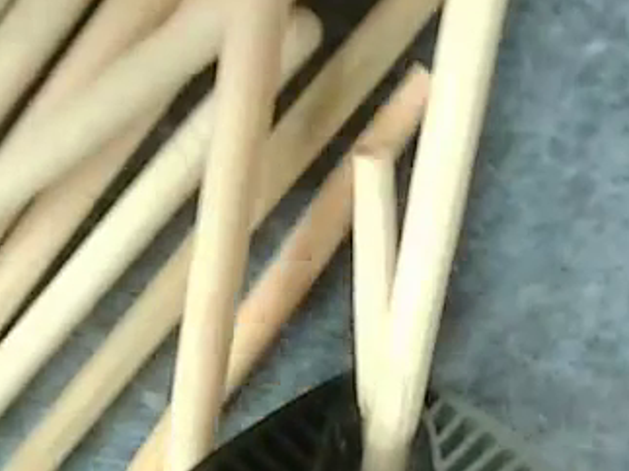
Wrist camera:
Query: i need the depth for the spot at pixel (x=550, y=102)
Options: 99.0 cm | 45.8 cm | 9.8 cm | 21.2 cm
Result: 9.8 cm
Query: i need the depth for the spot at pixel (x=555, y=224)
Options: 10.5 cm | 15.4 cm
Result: 10.5 cm
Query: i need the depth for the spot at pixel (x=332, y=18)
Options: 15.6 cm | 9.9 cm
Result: 9.9 cm
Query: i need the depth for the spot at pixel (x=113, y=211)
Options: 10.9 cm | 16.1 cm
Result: 10.9 cm
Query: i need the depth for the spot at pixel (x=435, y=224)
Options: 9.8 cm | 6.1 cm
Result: 9.8 cm
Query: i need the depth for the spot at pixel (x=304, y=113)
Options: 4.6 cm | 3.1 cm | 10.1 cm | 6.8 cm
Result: 10.1 cm
